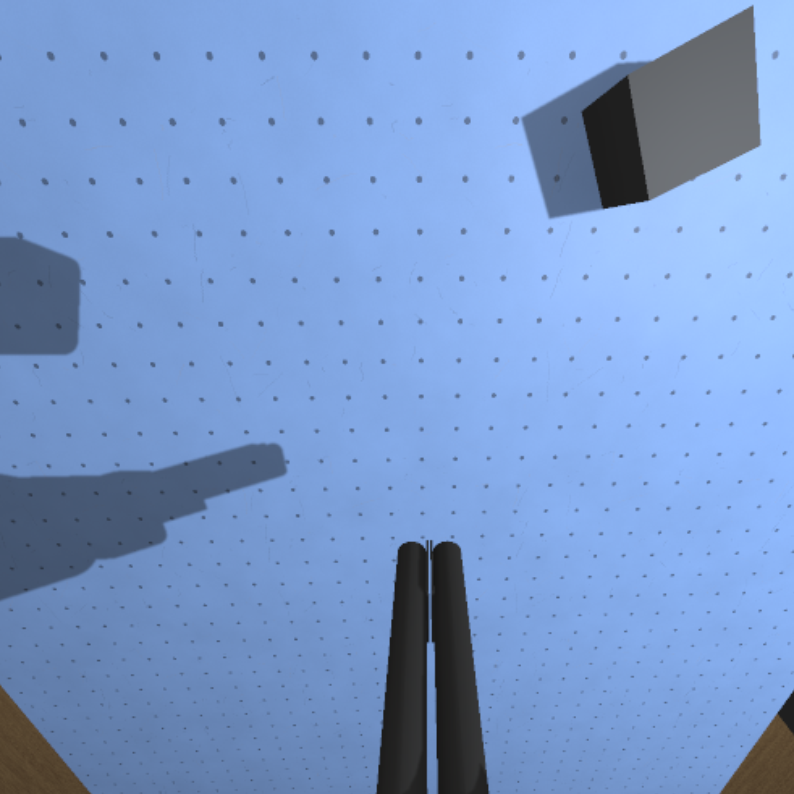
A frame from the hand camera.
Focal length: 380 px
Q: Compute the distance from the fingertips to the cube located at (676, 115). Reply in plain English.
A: 19.5 centimetres in a straight line.
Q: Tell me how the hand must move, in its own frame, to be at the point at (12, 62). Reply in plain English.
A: Move 18.6 centimetres left, 17.1 centimetres up and 12.8 centimetres forward.
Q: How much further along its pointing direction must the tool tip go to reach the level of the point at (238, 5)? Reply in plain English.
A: Estimated 13.1 centimetres.
